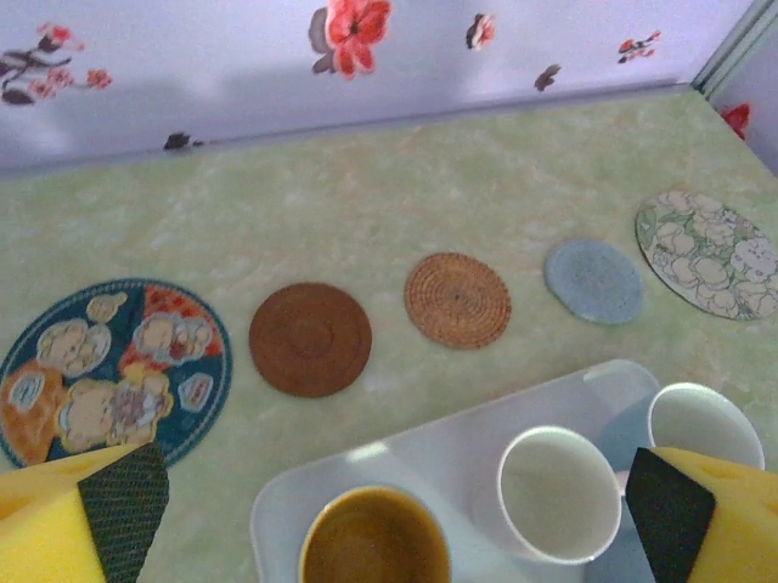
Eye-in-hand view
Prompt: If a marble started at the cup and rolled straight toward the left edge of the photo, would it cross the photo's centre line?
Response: yes

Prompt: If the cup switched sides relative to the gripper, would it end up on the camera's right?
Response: no

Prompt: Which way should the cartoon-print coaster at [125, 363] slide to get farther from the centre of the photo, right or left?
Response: left

